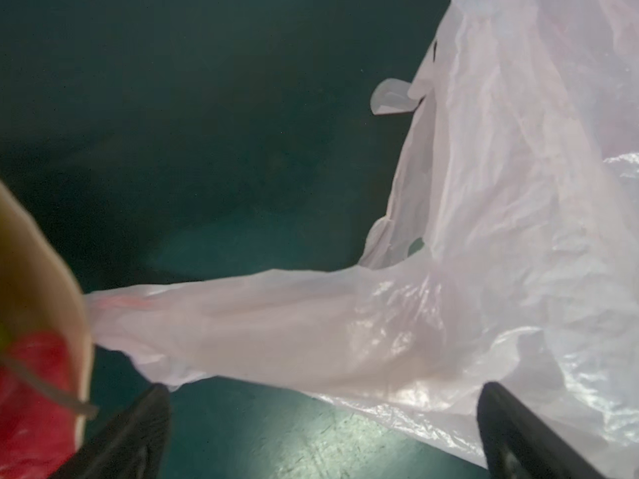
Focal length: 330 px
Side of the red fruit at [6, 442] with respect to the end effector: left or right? Left
